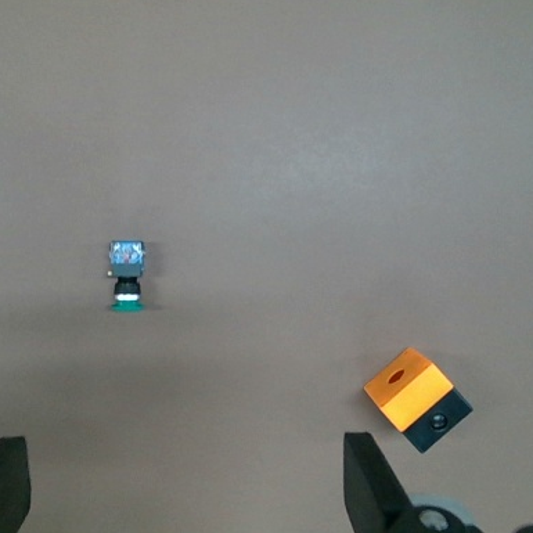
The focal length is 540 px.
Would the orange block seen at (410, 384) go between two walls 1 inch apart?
No.
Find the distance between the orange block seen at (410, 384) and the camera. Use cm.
54.6 centimetres.
